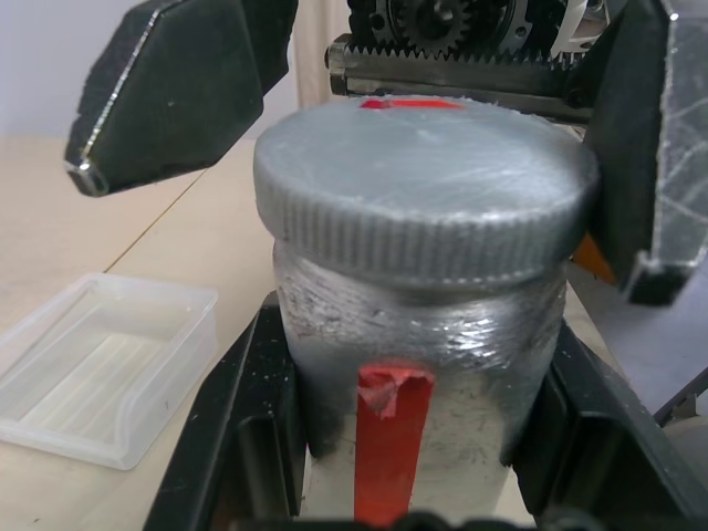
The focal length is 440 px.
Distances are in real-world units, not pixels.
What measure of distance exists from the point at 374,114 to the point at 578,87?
56 mm

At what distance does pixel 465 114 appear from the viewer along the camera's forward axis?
2.76 inches

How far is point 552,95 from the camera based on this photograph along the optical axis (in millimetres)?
101

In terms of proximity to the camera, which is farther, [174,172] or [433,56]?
[433,56]

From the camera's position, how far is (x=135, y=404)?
20.6cm

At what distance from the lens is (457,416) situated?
0.200 feet

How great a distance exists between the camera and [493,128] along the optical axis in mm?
65

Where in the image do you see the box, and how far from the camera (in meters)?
(106, 372), 0.265 meters

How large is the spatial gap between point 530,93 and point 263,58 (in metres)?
0.062

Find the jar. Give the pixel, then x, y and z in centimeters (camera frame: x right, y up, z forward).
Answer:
(416, 365), at (0.8, -1.3, 5.6)

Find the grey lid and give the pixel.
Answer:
(426,198)

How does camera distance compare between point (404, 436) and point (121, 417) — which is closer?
point (404, 436)

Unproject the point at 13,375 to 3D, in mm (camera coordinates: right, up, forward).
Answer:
(-194, -62, 245)

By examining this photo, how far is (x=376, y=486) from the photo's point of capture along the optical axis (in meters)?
0.070

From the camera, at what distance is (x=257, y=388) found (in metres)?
0.063

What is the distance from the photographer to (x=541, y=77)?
0.100 m

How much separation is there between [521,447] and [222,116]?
0.253ft

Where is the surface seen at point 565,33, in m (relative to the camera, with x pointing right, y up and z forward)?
(0.048, 0.053, 0.098)

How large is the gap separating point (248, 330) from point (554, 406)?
0.050m

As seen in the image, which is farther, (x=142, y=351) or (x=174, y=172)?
(x=142, y=351)
